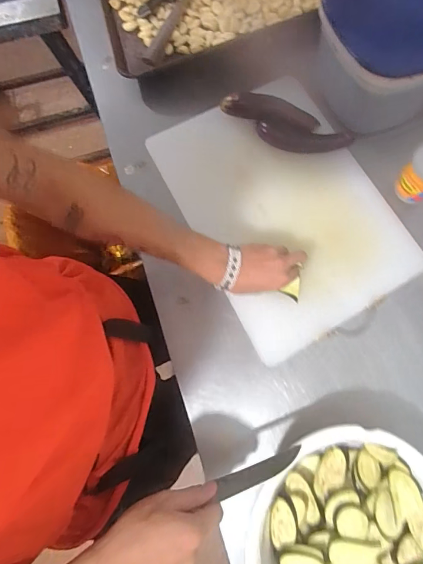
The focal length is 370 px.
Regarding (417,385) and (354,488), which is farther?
(417,385)

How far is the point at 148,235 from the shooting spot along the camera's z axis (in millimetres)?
449

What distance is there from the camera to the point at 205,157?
625 millimetres

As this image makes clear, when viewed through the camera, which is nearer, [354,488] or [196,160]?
[354,488]

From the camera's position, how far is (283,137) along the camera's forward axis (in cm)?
59.2

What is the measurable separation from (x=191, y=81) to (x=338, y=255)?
41.5 centimetres

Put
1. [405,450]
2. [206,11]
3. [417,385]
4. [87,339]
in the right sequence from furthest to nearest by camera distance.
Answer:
1. [206,11]
2. [417,385]
3. [405,450]
4. [87,339]

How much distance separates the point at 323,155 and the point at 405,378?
384 millimetres

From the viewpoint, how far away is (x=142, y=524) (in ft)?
1.361

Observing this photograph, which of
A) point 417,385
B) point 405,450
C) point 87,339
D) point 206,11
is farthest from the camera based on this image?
point 206,11

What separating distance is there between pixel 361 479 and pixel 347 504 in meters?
0.038

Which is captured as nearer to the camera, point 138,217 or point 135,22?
point 138,217

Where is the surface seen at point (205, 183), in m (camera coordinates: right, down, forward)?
(-0.003, -0.177, 0.629)

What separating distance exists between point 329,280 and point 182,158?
323mm

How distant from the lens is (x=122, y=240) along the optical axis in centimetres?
44.4

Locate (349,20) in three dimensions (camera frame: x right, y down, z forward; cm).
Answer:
(23.6, -44.9, 53.3)

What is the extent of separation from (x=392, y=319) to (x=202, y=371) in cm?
30.5

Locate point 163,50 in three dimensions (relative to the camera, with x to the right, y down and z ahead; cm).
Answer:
(-8.2, -42.2, 63.1)

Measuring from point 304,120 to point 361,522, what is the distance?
0.574 m

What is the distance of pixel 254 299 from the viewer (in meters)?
0.570

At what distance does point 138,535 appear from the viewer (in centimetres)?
41.0

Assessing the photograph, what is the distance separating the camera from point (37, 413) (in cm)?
33.1

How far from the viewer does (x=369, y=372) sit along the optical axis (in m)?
0.546
